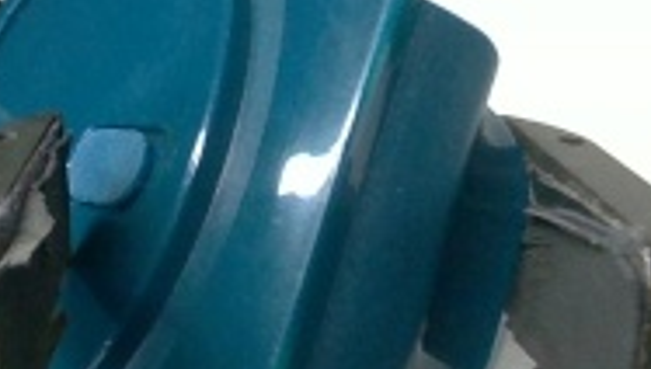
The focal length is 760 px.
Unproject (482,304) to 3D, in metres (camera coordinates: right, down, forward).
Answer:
(0.017, 0.013, 0.088)

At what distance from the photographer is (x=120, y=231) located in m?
0.09

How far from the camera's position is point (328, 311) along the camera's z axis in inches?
2.77

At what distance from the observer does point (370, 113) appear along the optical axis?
0.07 meters

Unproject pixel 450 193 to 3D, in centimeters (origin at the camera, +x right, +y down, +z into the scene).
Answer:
(1.2, 0.1, 7.6)

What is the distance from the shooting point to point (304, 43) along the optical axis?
0.08 meters

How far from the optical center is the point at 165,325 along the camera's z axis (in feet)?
0.27

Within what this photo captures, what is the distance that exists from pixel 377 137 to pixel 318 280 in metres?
0.01

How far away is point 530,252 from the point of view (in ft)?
0.29

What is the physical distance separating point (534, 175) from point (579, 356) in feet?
0.06

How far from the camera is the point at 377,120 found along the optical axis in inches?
2.78

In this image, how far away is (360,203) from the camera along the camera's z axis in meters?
0.07

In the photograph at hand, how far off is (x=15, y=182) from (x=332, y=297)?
0.03 m

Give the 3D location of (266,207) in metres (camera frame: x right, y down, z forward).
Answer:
(-0.006, 0.002, 0.075)

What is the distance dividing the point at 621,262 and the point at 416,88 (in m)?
0.02

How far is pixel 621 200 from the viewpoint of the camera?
0.254 ft

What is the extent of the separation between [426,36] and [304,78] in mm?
13
